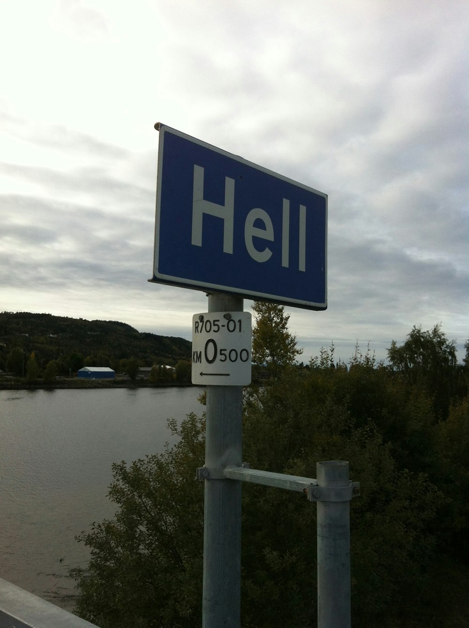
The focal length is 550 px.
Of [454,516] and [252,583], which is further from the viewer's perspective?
[454,516]

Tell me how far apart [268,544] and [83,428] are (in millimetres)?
44378

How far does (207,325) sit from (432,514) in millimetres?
12998

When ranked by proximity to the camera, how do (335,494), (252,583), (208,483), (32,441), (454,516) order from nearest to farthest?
(335,494)
(208,483)
(252,583)
(454,516)
(32,441)

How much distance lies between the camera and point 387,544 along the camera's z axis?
11.6 m

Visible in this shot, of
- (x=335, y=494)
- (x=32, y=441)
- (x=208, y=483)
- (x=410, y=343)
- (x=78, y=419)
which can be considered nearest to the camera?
(x=335, y=494)

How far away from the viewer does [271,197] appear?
2.50 meters

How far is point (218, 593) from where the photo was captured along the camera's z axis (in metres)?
2.16

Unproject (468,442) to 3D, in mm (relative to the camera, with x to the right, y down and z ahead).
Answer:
(8912, 4881, 20781)

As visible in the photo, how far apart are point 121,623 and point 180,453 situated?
3.73 metres

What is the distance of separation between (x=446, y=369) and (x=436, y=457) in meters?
19.5

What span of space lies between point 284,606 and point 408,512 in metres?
3.77

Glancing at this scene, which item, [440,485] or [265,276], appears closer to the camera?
[265,276]

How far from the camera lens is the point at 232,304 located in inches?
93.9

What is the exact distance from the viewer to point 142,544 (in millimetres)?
11656

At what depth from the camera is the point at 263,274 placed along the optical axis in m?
2.41

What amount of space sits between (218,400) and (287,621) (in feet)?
31.4

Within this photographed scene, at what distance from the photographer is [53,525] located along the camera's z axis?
2544cm

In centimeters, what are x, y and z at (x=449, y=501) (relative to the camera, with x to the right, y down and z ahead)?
(583, 510, 1482)

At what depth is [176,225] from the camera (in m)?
2.14

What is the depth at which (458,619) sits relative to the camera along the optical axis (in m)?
14.6

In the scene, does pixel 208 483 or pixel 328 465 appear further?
pixel 208 483

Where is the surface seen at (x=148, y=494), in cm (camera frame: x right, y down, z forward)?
(-186, 393, 1186)
